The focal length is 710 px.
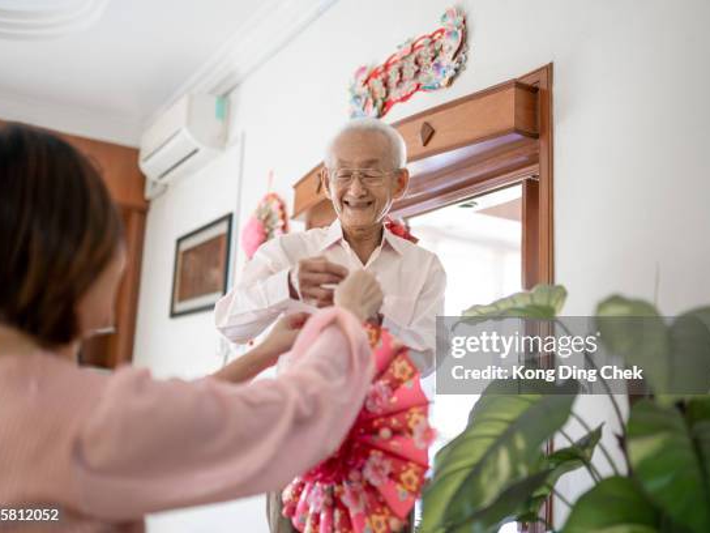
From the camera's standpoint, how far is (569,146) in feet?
6.49

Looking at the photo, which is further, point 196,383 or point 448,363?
point 448,363

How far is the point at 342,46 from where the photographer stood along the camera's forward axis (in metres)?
3.18

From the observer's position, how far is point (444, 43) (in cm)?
245

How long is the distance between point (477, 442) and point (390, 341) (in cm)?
22

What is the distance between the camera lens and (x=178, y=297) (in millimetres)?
4734

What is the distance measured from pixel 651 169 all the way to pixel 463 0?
1.04 meters

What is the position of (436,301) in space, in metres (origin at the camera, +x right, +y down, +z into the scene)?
(0.19, 0.08, 1.61)

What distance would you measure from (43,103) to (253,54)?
1.95 metres

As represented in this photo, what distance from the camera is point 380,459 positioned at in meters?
1.12

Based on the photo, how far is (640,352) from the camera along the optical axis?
102cm

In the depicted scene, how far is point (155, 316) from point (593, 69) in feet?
12.8

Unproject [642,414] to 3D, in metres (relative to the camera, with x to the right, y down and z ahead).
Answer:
(0.41, 0.21, 1.00)

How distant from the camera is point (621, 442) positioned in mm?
1228

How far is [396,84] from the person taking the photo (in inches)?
105

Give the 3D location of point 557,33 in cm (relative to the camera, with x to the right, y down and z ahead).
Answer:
(59, -68, 205)

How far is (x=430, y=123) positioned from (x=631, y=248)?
0.81m

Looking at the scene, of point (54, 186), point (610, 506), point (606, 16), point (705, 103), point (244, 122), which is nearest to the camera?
point (54, 186)

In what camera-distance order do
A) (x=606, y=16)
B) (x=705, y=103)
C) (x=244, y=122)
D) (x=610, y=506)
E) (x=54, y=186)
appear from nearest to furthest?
1. (x=54, y=186)
2. (x=610, y=506)
3. (x=705, y=103)
4. (x=606, y=16)
5. (x=244, y=122)

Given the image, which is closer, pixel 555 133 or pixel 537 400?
pixel 537 400

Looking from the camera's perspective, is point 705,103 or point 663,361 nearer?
point 663,361

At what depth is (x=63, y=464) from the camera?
31.3 inches

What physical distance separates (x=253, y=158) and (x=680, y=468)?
10.9 feet
